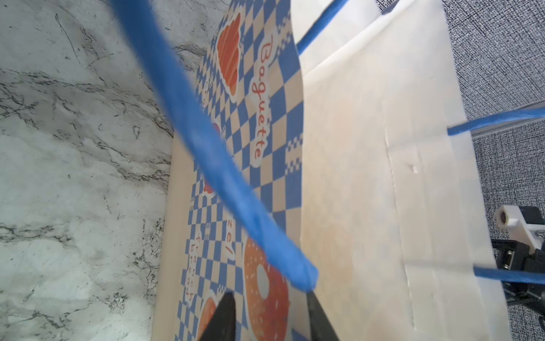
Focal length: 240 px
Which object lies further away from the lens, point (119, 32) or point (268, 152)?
Point (119, 32).
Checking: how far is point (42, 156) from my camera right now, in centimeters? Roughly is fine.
About 25 cm.
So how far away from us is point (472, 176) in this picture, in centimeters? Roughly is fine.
About 17 cm.
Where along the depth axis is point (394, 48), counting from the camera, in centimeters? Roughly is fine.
About 18 cm.
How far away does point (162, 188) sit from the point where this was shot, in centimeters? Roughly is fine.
About 30 cm.
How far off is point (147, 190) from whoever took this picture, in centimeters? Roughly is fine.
About 29 cm.
